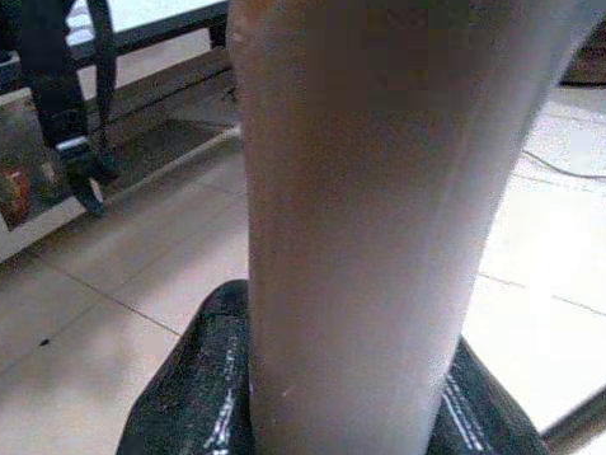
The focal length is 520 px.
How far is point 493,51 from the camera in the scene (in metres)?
0.05

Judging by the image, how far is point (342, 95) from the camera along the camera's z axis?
0.161 ft

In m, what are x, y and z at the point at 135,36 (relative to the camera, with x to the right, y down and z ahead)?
(-0.190, -0.216, 0.585)

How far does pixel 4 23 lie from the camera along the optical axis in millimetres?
398

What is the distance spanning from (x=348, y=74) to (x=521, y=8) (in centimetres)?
1.6

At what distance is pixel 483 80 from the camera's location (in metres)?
0.05

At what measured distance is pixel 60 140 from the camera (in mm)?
446

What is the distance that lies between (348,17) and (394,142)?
0.01m

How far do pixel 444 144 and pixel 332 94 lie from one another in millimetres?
12

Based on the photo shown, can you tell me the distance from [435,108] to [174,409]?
4.3 centimetres

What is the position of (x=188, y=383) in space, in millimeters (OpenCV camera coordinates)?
(-14, 19, 61)

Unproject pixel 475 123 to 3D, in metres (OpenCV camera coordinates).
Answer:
(0.017, -0.010, 0.052)

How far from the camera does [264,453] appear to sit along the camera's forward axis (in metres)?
0.06

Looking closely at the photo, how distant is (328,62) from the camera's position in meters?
0.05

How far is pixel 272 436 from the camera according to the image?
2.34 inches

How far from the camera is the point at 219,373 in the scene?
62 millimetres
